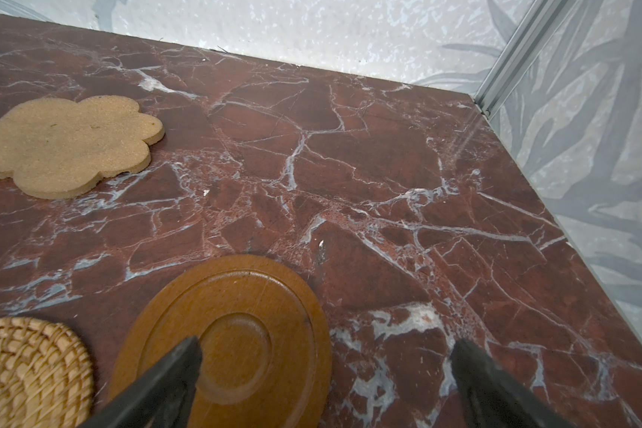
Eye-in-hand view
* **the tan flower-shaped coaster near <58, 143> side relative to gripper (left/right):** Left
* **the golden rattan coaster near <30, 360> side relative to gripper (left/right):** Left
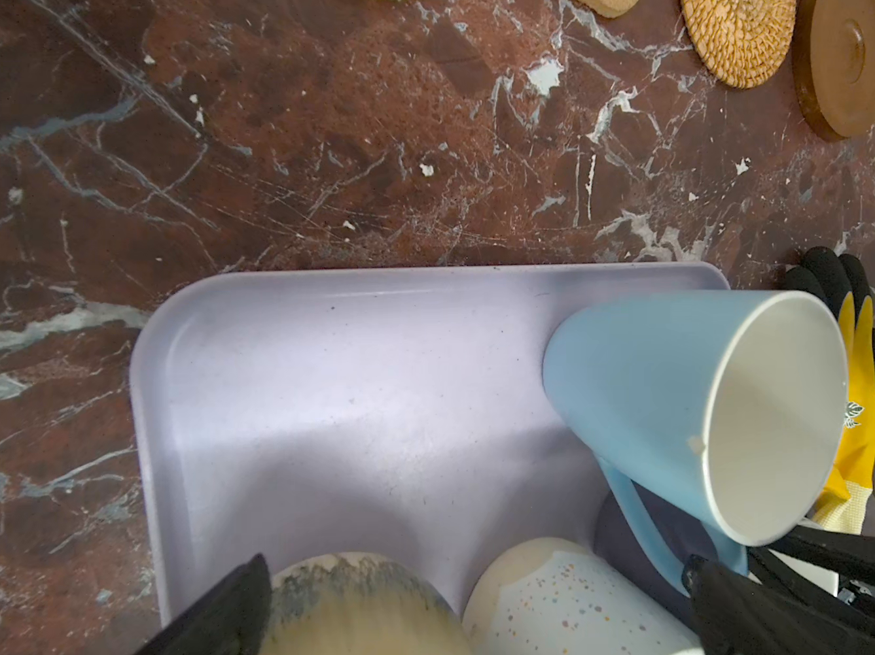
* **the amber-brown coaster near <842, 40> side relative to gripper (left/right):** Right
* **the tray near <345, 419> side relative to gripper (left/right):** Left
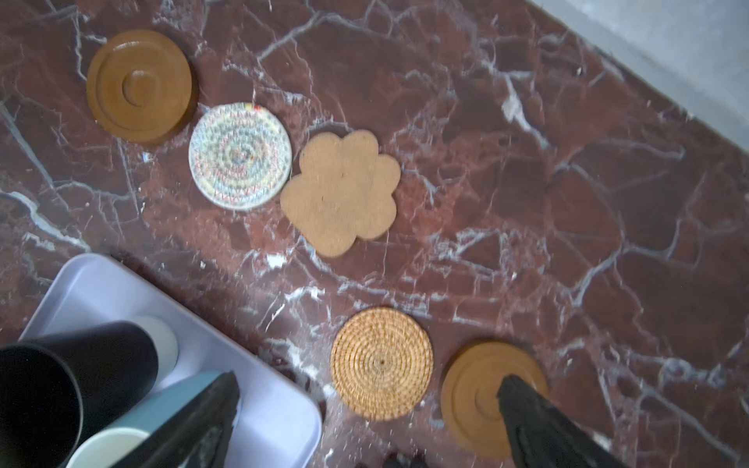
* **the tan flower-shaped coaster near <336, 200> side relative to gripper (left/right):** Left
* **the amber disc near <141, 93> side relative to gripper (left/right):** Left
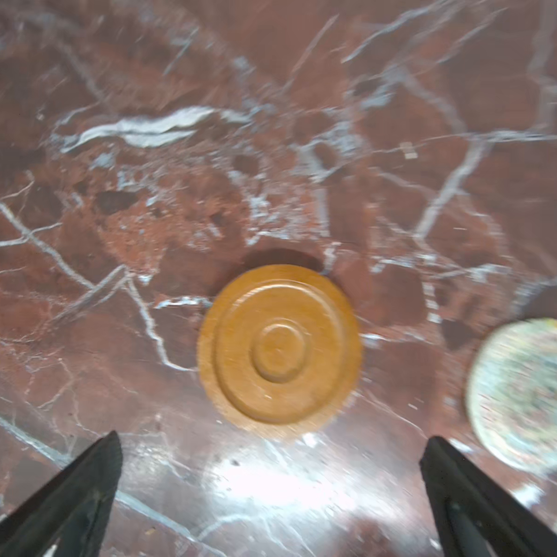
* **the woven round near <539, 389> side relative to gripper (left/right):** Right
